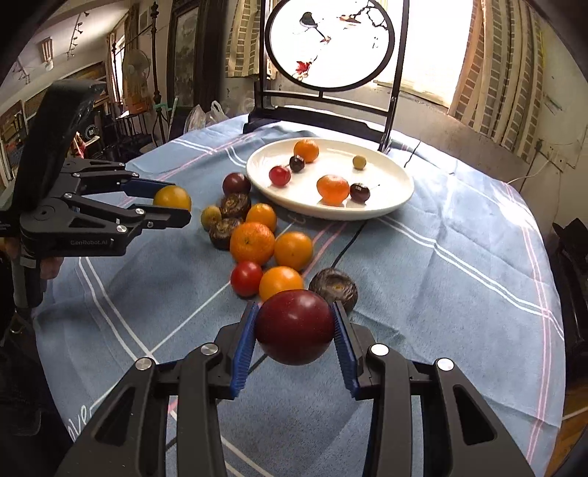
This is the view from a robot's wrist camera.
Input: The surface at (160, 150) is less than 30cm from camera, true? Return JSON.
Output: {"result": false}
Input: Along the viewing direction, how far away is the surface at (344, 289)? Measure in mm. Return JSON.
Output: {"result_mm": 187}
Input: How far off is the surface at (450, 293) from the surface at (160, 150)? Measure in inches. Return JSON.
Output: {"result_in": 24.2}
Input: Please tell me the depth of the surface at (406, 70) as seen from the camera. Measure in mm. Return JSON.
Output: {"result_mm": 742}
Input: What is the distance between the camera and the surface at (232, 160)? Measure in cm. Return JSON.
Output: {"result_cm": 38.3}
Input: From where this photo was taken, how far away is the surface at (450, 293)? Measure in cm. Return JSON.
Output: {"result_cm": 20.6}
